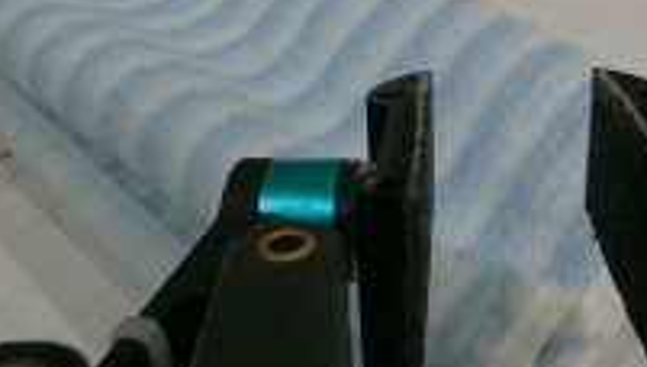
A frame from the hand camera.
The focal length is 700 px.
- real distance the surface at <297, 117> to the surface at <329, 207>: 129 millimetres
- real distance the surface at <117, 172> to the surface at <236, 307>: 164 millimetres
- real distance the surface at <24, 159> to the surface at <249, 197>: 176 millimetres
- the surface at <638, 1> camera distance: 228 millimetres
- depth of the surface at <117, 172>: 219 millimetres
